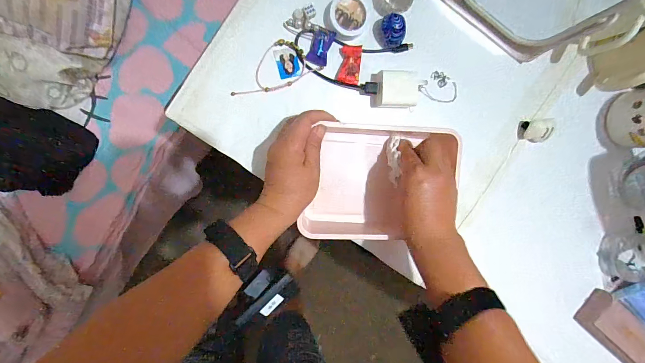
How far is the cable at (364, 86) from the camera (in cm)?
39.8
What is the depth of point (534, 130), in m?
0.433
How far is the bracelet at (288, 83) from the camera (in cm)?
38.9
